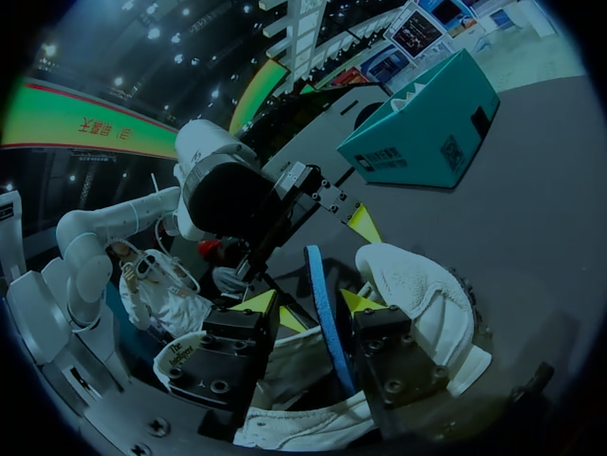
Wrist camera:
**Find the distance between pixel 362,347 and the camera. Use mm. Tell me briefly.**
Around 66 mm.

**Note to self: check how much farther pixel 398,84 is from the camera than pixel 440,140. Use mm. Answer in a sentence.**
The gap is 4707 mm.

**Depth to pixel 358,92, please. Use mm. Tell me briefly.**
Roughly 2326 mm.

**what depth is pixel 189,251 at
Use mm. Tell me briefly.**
About 2368 mm from the camera.

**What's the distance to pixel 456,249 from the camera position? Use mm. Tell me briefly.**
175 mm.

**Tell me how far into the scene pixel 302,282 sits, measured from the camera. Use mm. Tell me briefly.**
449 mm from the camera.

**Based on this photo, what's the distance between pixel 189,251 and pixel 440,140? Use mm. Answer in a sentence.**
I get 2851 mm.

